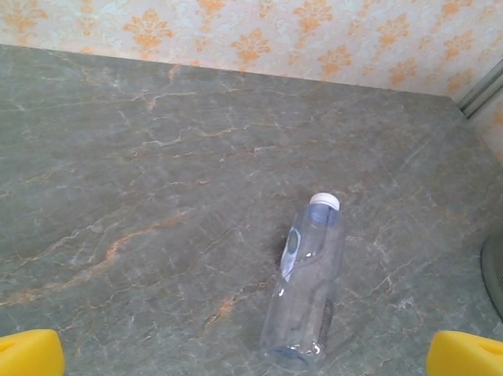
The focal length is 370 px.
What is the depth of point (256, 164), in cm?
44.3
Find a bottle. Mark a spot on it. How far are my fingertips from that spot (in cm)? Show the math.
Where the fingertips would meet: pixel (244, 348), depth ≈ 9.4 cm
Bottle: pixel (305, 286), depth ≈ 30.9 cm
Forward = object depth − fingertip depth = 30.9 − 9.4 = 21.5 cm
Right of the fingertips ≈ 5.4 cm
Down from the fingertips ≈ 2.8 cm
Total distance = √(forward² + right² + down²) = √(21.5² + 5.4² + 2.8²) = 22.3 cm
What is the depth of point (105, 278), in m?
0.311
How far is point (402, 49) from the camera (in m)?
0.585
